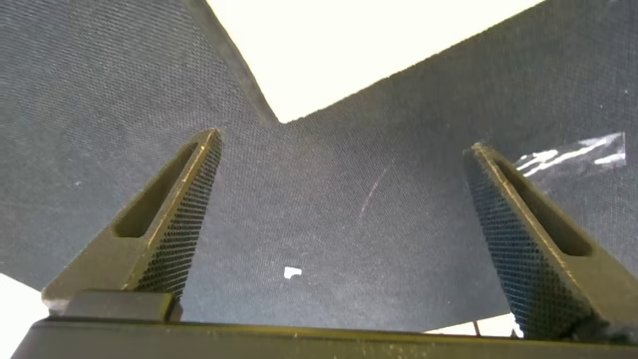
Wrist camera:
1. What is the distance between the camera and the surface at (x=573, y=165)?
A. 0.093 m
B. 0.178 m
B.
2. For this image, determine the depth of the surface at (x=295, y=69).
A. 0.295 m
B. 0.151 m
B.
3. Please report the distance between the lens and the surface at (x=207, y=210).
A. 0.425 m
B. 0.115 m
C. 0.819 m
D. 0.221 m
D.
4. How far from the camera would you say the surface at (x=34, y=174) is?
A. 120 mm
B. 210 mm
B.
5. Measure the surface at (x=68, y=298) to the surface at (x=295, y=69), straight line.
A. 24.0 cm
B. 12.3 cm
B.
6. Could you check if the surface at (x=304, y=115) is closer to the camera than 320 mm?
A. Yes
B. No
A.
